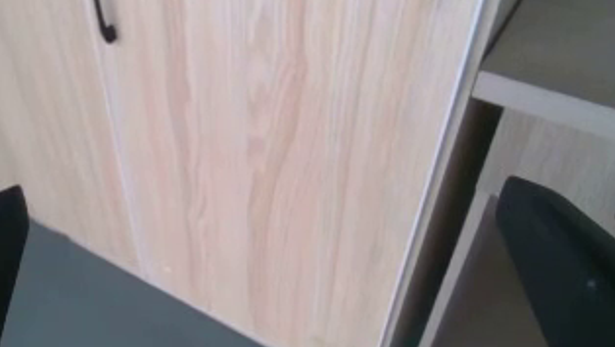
**Question:** I'm trying to tell which is farther from the camera, pixel (386, 230) or pixel (87, 228). Tell me briefly.
**Answer:** Pixel (87, 228), I'd say.

**Question:** What is the true 3D distance from pixel (304, 214) to pixel (318, 283)? Report lengths in millimeters. Tell me briefly.
**Answer:** Best guess: 124 mm.

**Question:** Of pixel (318, 283) and pixel (55, 244), which lies nearer to the camera? Answer in a sentence.
**Answer:** Pixel (318, 283) is closer.

**Question:** Pixel (480, 32) nearer to the lens than pixel (304, 214)?
**Answer:** yes

**Question:** depth from camera for pixel (175, 175)
Report lengths in millimeters. Tell me briefly.
**Answer:** 844 mm from the camera.

**Question:** Now find how far pixel (386, 230) is from pixel (480, 32). Report lengths in millimeters. Answer in a sentence.
**Answer:** It's about 257 mm.

